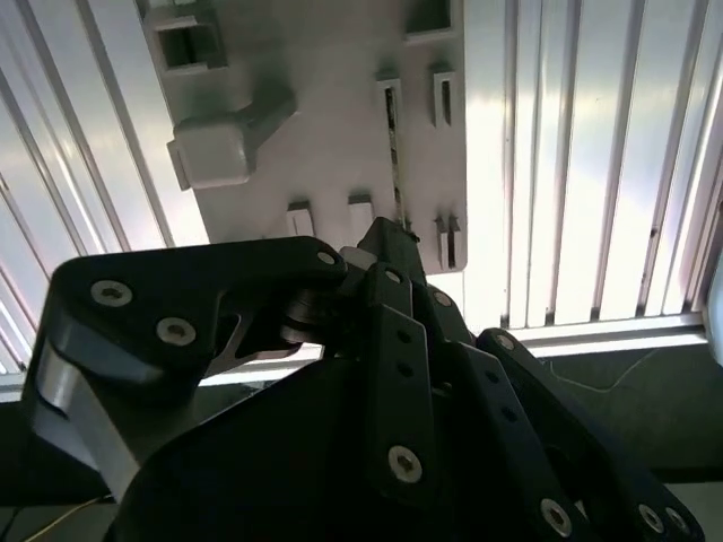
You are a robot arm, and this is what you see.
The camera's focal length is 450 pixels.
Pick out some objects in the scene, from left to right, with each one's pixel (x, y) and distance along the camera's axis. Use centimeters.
- white plastic block: [299, 221]; 34.2 cm
- white plastic block: [362, 212]; 33.7 cm

